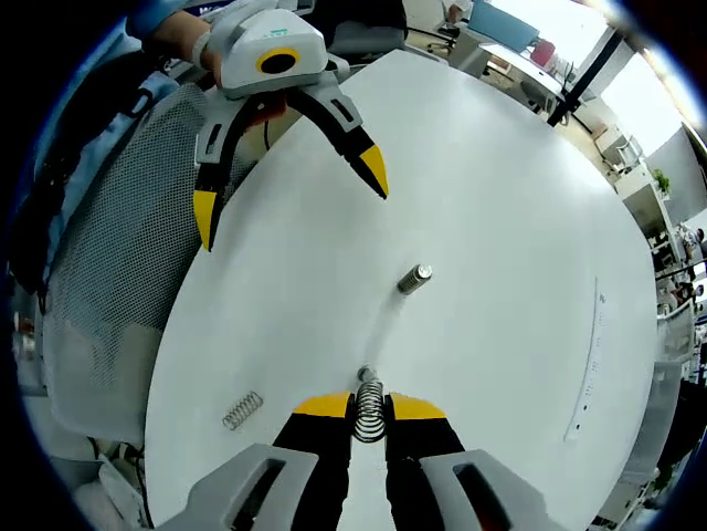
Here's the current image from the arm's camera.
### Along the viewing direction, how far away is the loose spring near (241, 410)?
17.9 centimeters

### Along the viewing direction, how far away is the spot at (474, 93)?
36.2 centimeters

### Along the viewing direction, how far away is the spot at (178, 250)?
22.9 centimeters

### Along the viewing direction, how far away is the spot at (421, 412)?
8.4 centimeters

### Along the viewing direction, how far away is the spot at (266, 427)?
18.4 centimeters

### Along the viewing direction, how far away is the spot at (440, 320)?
22.6 centimeters

